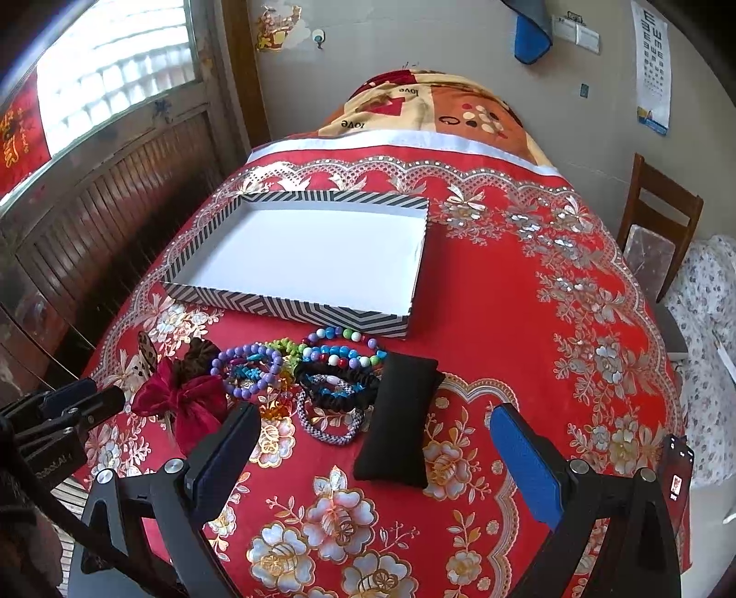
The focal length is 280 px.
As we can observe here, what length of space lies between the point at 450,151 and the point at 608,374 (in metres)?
0.477

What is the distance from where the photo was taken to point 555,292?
1.004 ft

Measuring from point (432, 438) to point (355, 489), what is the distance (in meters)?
0.075

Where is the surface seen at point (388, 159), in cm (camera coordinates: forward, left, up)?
(47.0, -3.5, 31.6)

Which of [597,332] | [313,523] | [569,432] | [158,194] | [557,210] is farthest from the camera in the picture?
[158,194]

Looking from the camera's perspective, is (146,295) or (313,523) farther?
(146,295)

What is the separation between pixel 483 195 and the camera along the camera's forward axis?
44.1 cm

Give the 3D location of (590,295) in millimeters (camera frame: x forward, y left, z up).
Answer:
(302, -302, 43)

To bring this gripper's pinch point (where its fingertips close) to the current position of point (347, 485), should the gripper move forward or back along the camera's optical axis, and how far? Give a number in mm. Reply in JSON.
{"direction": "forward", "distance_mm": 68}

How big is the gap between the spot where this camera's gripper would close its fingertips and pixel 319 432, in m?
0.109

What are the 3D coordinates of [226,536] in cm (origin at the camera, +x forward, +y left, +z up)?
(16.6, 12.1, -17.5)

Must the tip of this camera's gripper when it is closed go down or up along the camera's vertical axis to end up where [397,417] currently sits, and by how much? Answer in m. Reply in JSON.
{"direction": "down", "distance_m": 0.031}

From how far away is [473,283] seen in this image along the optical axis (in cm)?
31.9

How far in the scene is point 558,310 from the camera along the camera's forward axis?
0.946 ft

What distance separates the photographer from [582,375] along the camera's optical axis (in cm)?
23.6

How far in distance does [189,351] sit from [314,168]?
42.0 centimetres

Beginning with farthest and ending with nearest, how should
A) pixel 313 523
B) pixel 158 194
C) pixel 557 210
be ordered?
pixel 158 194, pixel 557 210, pixel 313 523

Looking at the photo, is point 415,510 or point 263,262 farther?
point 263,262

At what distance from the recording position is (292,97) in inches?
26.49

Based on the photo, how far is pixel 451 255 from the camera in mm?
350

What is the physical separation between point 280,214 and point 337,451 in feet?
1.258

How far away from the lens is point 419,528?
173mm

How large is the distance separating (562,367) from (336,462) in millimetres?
239

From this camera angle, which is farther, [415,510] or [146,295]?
[146,295]

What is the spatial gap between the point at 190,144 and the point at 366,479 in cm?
82.4

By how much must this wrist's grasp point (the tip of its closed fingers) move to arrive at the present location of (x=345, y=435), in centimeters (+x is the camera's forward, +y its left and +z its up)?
(8.9, 2.1, -5.2)

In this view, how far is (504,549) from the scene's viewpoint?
0.499ft
